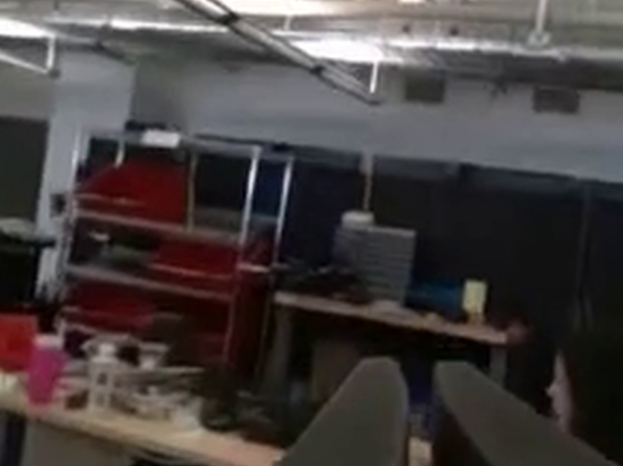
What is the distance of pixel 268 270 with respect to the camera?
18.575ft

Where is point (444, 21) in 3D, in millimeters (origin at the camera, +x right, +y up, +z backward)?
(737, 1166, -5188)

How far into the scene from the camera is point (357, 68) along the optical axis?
5718 millimetres

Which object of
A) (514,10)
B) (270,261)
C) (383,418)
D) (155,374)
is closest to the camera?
(383,418)

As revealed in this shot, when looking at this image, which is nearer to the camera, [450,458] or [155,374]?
[450,458]

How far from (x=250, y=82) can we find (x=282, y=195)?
29.18 inches

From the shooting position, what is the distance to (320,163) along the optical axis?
5745mm

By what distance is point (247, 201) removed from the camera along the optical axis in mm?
5804

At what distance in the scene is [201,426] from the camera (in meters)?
2.519

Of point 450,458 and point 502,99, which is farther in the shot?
point 502,99

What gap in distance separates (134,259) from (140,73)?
117.0 cm

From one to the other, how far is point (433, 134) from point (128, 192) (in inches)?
75.83

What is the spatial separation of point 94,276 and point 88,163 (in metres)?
0.717

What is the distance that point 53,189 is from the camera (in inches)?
222.93

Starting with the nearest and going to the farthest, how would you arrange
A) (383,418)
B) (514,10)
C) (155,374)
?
(383,418)
(155,374)
(514,10)

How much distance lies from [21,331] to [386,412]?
302.8cm

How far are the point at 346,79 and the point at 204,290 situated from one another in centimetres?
155.5

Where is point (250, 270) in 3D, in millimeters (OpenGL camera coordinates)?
(-365, -229, -5684)

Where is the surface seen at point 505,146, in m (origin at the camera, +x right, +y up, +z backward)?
(1.137, 0.507, -5.483)

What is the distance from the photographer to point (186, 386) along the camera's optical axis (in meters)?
2.727

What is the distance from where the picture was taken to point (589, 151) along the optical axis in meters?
5.377

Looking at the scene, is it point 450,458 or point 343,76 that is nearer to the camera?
point 450,458

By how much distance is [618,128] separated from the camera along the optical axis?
5.356 metres
